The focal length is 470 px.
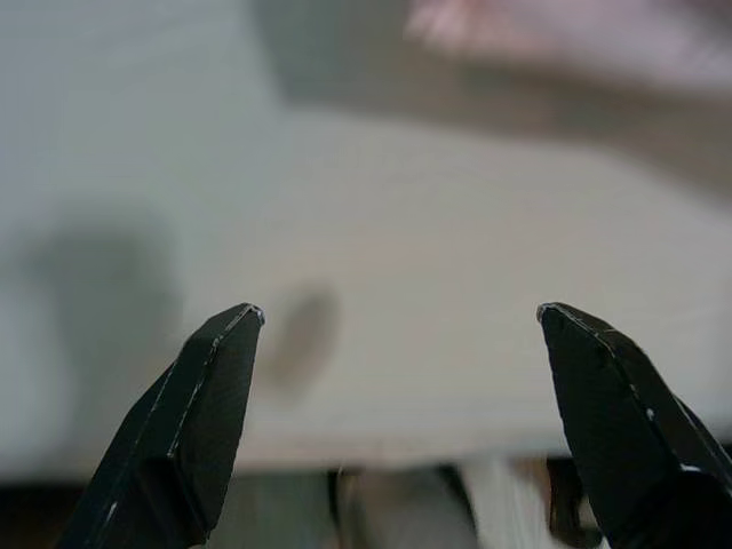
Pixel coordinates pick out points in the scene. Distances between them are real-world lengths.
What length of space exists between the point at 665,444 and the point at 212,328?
0.079m

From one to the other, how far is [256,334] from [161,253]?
0.136m

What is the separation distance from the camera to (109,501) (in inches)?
2.38

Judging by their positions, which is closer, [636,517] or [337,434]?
[636,517]

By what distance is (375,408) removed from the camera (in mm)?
216

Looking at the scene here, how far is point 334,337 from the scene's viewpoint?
0.216 meters

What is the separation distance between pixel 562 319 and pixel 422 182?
0.444ft

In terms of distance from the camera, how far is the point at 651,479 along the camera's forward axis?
0.069 m

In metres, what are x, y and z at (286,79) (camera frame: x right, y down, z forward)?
(-0.043, -0.101, 0.241)

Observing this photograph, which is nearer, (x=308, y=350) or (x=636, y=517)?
(x=636, y=517)

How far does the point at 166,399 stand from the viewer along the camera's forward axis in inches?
2.90

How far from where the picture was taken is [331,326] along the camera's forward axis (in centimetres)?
21.6

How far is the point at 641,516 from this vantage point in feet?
0.231

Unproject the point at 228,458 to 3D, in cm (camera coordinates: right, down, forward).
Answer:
(-2.6, 3.4, 8.6)

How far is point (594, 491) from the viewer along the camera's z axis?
82mm

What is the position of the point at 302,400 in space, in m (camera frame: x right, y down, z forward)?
(-0.031, 0.059, 0.216)

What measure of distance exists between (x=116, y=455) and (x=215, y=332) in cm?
2.8

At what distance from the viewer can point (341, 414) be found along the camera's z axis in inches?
8.53
